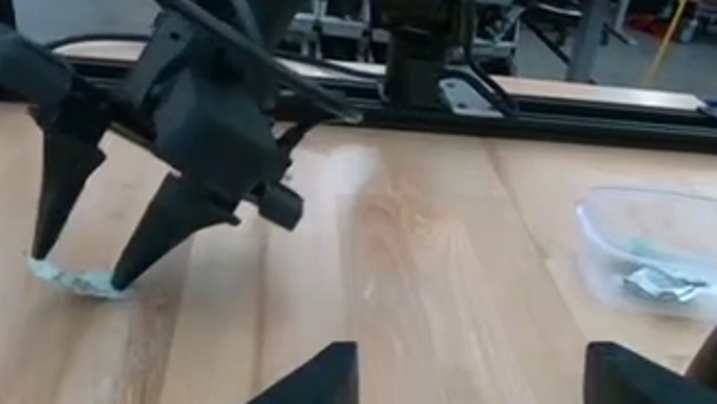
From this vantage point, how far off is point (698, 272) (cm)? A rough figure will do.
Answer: 48
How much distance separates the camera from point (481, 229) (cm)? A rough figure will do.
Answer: 51
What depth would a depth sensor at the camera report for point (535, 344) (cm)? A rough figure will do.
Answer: 40
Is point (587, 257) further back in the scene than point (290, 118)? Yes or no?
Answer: No
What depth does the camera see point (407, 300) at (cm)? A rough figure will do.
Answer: 42
